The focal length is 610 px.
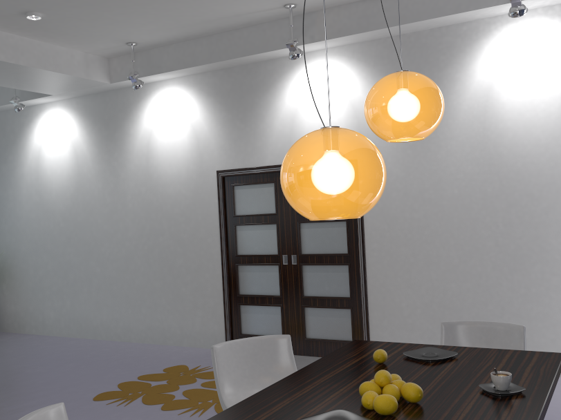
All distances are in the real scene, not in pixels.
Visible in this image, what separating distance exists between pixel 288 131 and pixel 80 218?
3.29 m

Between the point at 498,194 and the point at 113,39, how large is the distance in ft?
13.9

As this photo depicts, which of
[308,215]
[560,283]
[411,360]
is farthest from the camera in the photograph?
[560,283]

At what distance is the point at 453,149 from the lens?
5.70m

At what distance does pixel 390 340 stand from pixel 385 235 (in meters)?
1.03

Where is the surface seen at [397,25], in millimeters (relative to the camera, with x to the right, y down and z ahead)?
(1070, -1693, 5623)

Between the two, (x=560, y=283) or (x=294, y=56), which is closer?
(x=560, y=283)

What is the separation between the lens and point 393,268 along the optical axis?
601 cm

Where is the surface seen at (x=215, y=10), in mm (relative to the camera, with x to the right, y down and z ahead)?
(-616, -1899, 5823)

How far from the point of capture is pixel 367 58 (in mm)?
6090

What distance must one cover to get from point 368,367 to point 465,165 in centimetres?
320

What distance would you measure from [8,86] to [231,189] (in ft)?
9.61

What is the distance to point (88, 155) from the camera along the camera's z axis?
26.3ft

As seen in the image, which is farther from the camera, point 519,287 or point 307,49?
point 307,49

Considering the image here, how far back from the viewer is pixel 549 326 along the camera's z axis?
533cm

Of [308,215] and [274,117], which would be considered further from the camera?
[274,117]

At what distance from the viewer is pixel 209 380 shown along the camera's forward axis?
18.9 feet

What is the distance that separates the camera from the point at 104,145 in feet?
25.8

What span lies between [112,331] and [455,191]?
4.71 meters

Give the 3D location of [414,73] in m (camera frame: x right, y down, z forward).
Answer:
(0.59, -0.60, 2.70)

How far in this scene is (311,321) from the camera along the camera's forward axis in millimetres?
6509

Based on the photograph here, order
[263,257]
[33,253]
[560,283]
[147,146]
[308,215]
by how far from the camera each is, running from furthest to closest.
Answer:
[33,253] > [147,146] > [263,257] > [560,283] > [308,215]

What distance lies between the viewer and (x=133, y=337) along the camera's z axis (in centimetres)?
771
